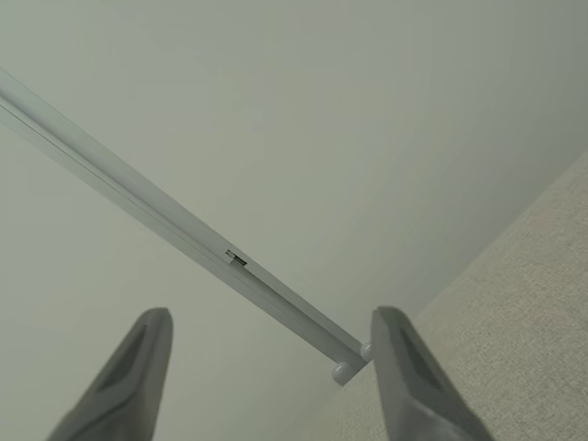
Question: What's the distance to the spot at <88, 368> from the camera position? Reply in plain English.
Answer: 79.7 centimeters from the camera.

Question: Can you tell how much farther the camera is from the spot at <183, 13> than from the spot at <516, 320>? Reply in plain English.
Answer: My estimate is 30.7 centimeters.

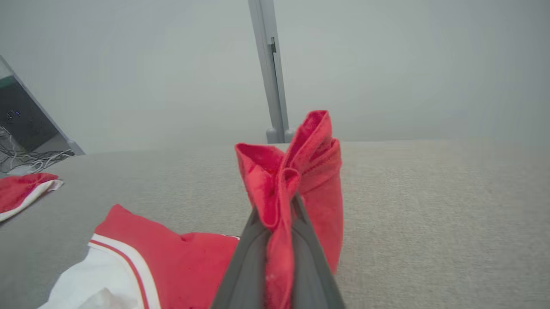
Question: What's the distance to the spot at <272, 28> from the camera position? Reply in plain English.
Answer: 52.5 centimeters from the camera.

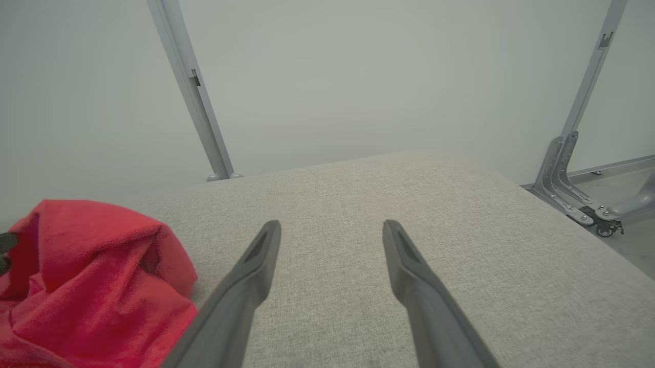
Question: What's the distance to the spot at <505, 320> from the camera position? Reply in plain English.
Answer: 17.6 centimeters from the camera.

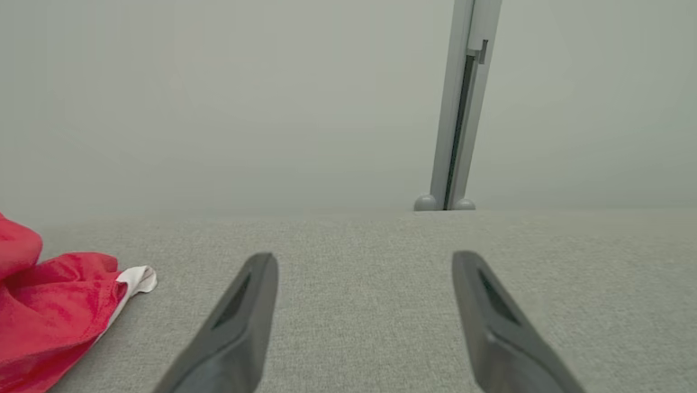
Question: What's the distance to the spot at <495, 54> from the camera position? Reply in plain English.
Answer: 68.6 centimeters from the camera.

